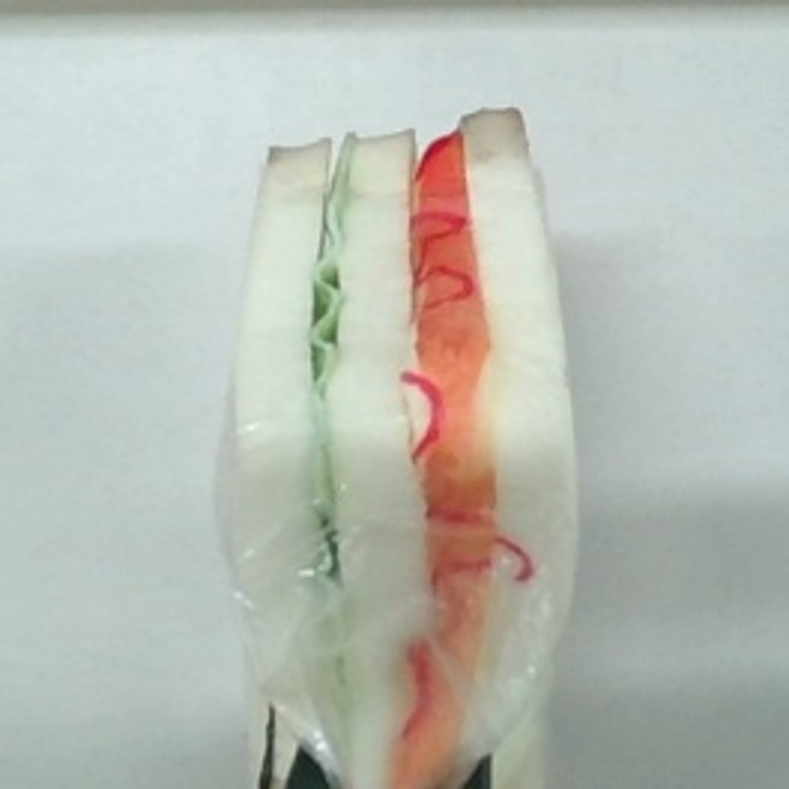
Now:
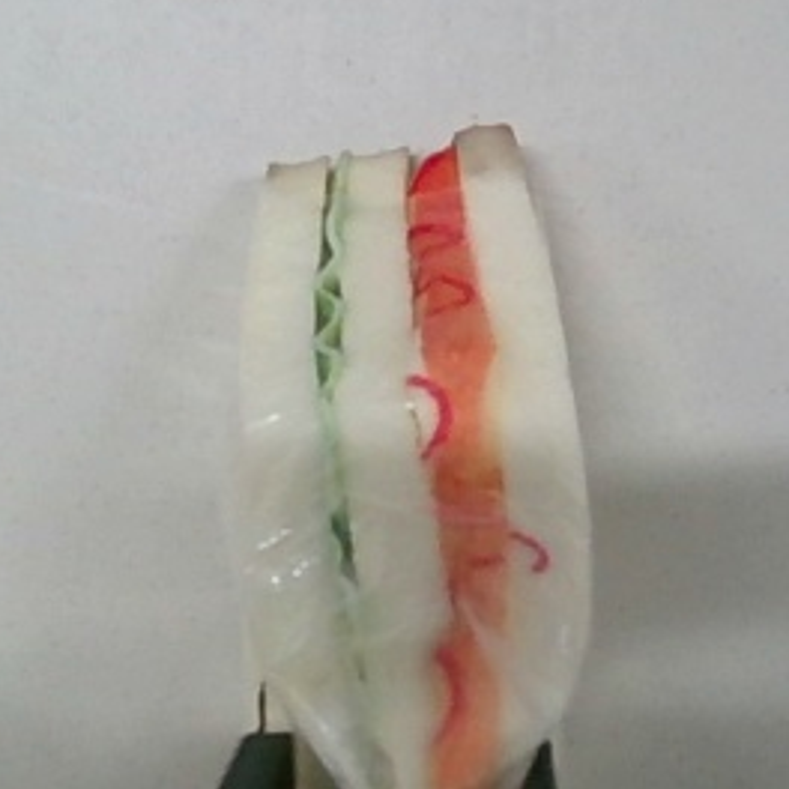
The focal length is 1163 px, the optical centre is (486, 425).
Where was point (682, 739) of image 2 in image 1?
[680, 679]
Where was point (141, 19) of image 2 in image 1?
[287, 124]
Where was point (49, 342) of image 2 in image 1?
[207, 366]
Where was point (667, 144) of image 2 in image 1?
[680, 228]
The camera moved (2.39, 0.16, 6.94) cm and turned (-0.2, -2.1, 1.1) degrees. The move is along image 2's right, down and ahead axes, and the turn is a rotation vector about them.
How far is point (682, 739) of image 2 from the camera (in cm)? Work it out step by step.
In image 1: (680, 679)
Lens distortion: small
Without the rotation = (680, 679) rotated by (0.2, 2.1, -1.1) degrees = (729, 672)
Shift in y = 672 - 739 = -67 px
Pixels from centre = 672 - 425 = 247 px
Depth = (focal length · move down - pixels from centre · move ahead) / shift = (1163 · 0.16 - 247 · 6.94) / (-67) = (186.08 - 1714.18) / (-67) = -1528.1 / (-67) = 22.8 cm
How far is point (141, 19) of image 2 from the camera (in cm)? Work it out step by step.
In image 1: (287, 124)
Lens distortion: small
Without the rotation = (287, 124) rotated by (0.2, 2.1, -1.1) degrees = (325, 125)
Shift in x = 325 - 141 = 184 px
Pixels from centre = 325 - 486 = -161 px
Depth = (focal length · move right - pixels from centre · move ahead) / shift = (1163 · 2.39 - (-161) · 6.94) / 184 = (2779.57 - (-1117.34)) / 184 = 3896.91 / 184 = 21.2 cm
